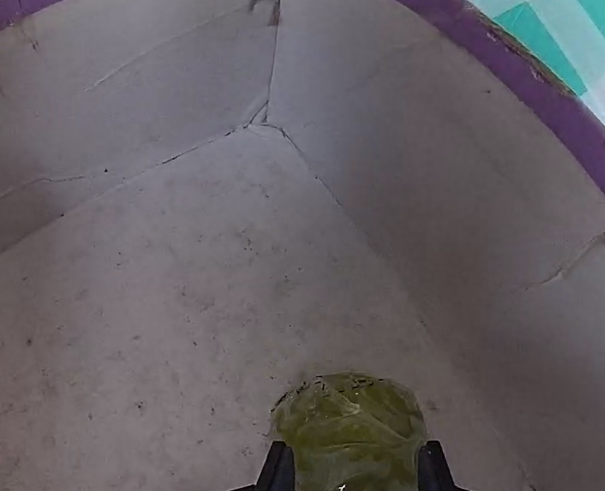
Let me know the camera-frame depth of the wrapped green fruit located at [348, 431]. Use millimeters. The depth is 136 mm.
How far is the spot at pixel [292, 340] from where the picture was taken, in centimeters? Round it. Around 18 cm.
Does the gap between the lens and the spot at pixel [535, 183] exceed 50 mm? yes
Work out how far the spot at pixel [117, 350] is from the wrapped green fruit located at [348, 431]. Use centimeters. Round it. Roughly 10 cm in a straight line.
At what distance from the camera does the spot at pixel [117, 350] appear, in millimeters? Estimated at 177 mm.
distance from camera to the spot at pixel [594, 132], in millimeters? About 103 mm.
